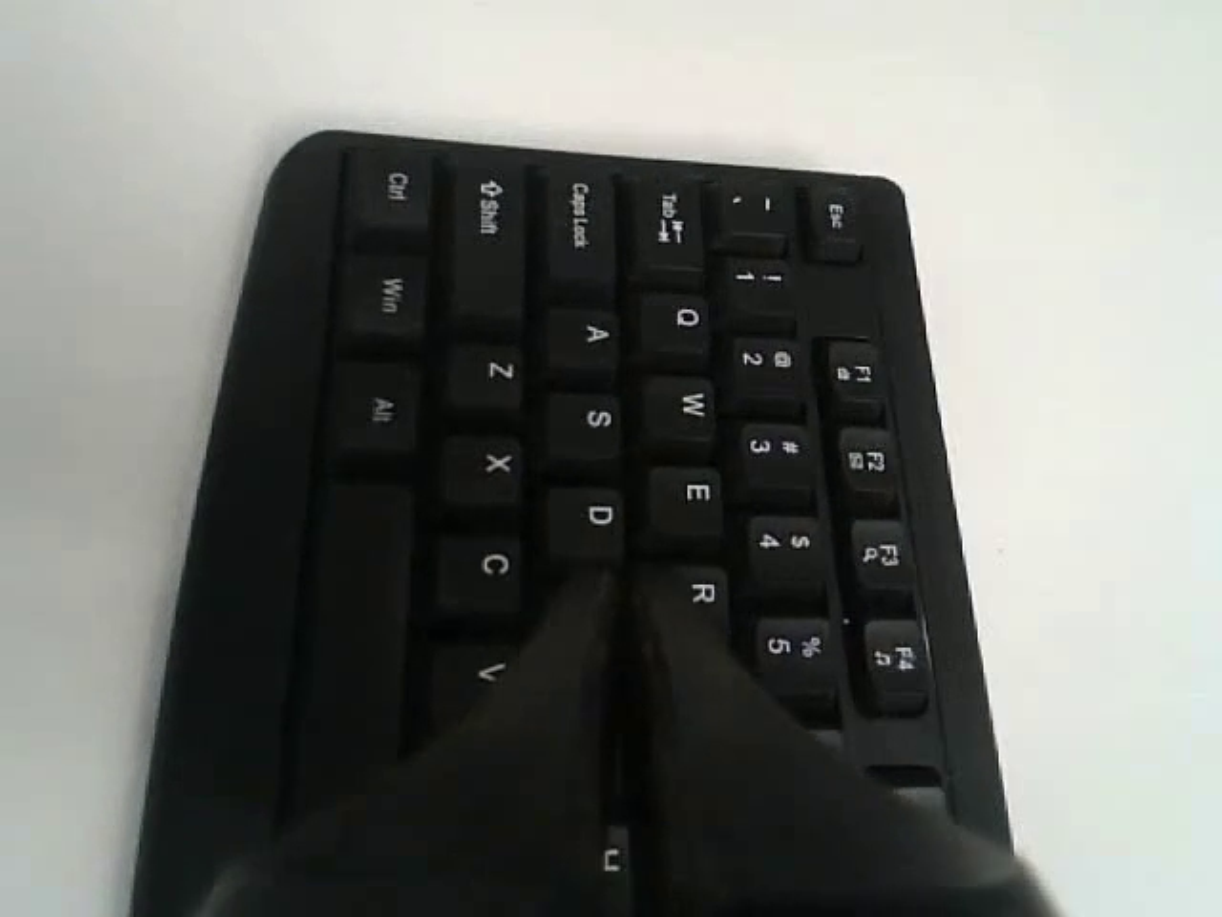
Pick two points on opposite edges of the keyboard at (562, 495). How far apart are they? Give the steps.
Actual size ≈ 14.3 cm
Endpoints: (194, 529), (943, 462)
Size in pixels = sqrt((943 - 194)^2 + (529 - 462)^2) = 752 px
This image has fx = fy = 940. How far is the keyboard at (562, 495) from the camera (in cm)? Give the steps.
Distance from the camera = focal length * actual size / size in pixels = 940 * 14.3 / 752 = 17.9 cm
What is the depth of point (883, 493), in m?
0.18
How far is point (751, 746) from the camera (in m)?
0.07
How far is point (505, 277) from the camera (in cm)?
18.6
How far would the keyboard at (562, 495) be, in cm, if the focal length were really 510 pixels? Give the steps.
Distance from the camera = focal length * actual size / size in pixels = 510 * 14.3 / 752 = 9.7 cm
